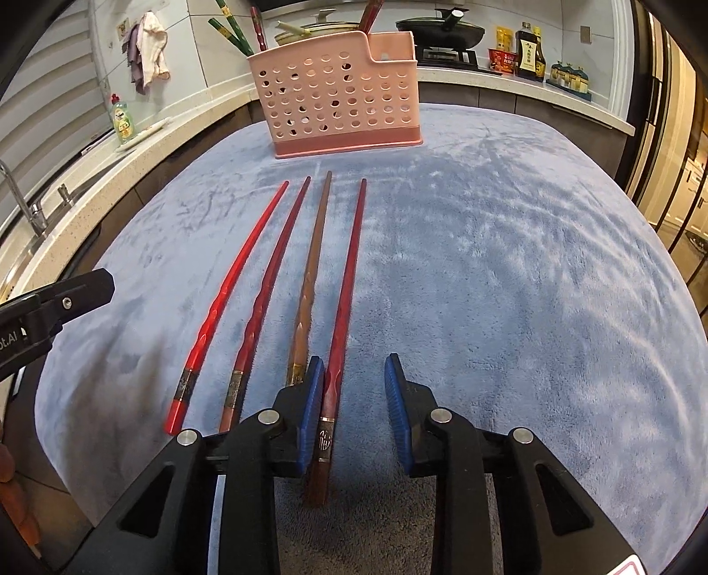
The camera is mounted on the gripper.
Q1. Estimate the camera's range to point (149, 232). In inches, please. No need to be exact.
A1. 10 inches.

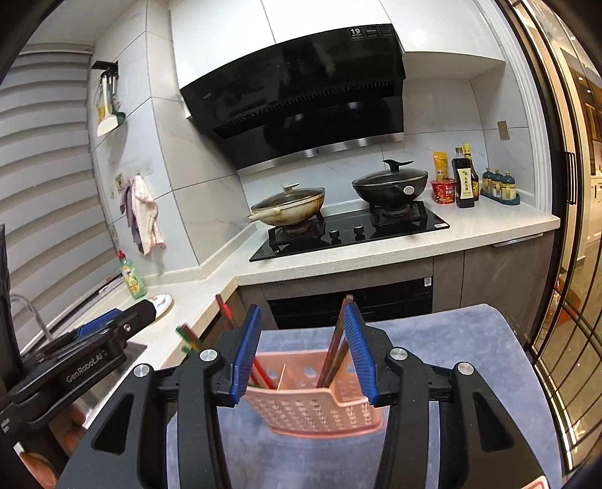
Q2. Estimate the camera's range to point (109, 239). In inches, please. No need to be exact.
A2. 34 inches.

